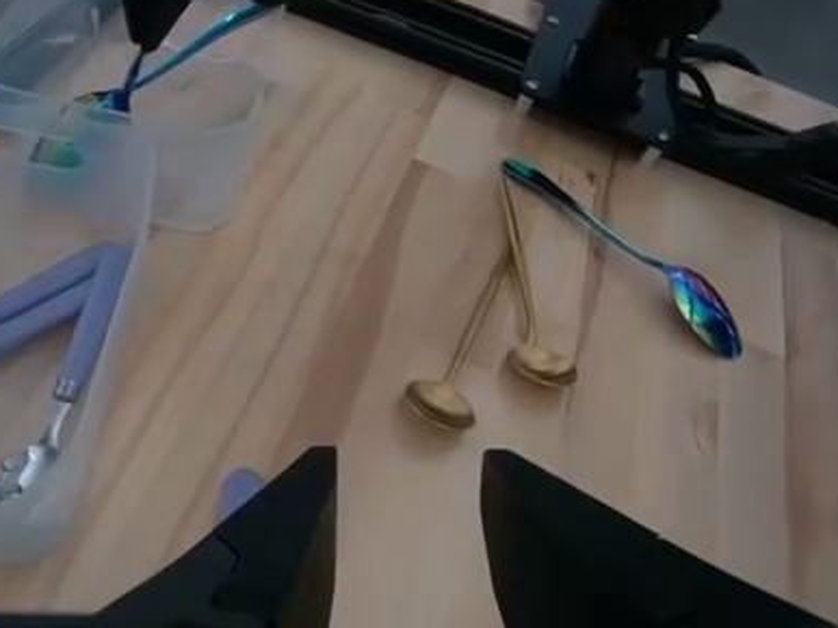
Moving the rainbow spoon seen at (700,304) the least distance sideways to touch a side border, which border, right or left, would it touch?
right

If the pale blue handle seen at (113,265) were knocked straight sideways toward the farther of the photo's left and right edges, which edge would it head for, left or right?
right

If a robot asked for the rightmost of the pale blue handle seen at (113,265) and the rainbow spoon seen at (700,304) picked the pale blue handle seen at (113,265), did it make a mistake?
yes

